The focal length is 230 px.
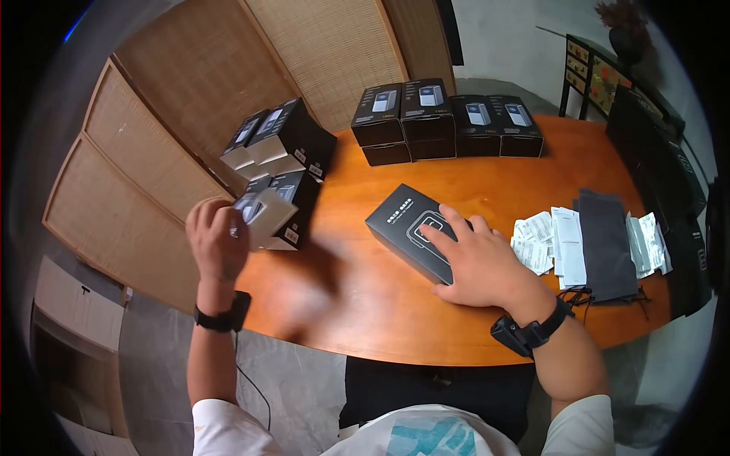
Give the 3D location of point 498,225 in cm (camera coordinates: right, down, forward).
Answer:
(23.3, -2.0, 37.0)

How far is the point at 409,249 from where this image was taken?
0.348 m

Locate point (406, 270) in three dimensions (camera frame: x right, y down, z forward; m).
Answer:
(0.067, 0.059, 0.396)

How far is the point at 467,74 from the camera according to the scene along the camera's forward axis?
76.97 inches

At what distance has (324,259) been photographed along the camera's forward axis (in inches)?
18.07

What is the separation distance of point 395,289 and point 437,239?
12.2 centimetres

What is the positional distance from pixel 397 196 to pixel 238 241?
0.263 m

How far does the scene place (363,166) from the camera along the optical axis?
0.552 m

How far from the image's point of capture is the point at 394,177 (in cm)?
50.2

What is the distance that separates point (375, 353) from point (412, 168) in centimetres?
38.3

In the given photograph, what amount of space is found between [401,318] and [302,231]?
0.284 meters

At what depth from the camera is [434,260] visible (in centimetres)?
31.8

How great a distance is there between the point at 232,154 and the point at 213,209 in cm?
35.7

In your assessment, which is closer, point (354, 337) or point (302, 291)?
point (354, 337)

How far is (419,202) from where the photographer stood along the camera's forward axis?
1.235 feet

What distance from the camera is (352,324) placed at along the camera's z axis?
38.2 centimetres

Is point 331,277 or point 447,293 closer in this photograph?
point 447,293

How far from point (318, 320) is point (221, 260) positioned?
0.689 feet

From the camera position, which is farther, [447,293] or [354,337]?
[354,337]

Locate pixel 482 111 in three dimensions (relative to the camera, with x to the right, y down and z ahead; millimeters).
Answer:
(268, -290, 438)

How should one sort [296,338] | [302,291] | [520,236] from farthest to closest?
[302,291]
[296,338]
[520,236]

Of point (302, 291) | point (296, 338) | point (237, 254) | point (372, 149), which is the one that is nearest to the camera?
point (237, 254)

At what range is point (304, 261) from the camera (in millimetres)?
469
